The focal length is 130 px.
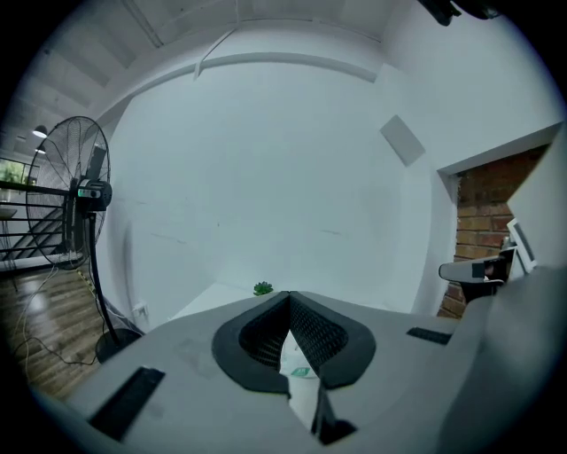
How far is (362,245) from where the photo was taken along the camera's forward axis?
51.9 cm

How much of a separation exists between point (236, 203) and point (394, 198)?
0.712 m

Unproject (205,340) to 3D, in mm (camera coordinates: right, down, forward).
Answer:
(-35, 50, 43)

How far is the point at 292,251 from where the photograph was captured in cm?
52.0

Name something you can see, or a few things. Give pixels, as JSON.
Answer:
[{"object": "pack", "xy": [299, 363]}]

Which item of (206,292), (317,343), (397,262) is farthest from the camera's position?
(397,262)

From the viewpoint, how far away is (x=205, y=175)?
523mm

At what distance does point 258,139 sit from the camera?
0.521m

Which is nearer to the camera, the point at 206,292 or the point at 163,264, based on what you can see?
the point at 206,292

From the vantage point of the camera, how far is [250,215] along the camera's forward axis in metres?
0.522

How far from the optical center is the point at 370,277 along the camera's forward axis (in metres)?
0.518

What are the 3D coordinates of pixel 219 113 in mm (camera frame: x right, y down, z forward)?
(-345, -588, 521)

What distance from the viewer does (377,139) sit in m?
0.517

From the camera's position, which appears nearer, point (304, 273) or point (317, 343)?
point (317, 343)

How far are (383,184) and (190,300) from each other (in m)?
1.063

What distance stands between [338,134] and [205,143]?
63.1 cm

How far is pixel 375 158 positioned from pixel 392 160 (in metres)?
0.104

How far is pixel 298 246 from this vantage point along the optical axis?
0.520 m
